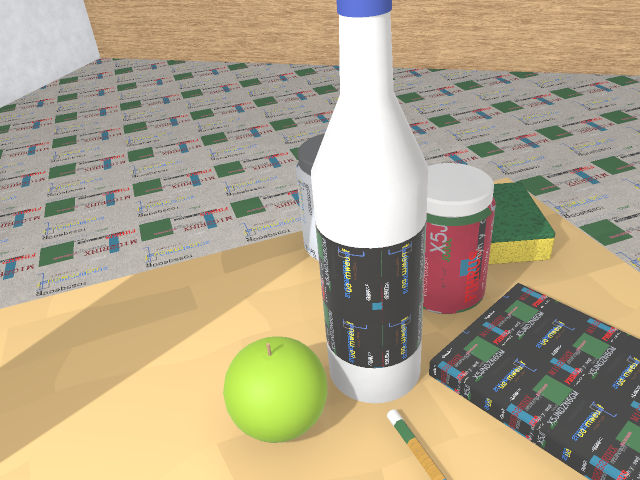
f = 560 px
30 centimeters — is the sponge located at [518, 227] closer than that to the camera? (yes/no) no
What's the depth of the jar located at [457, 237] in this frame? 45.8 centimeters
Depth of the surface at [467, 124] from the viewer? 244.3 centimeters
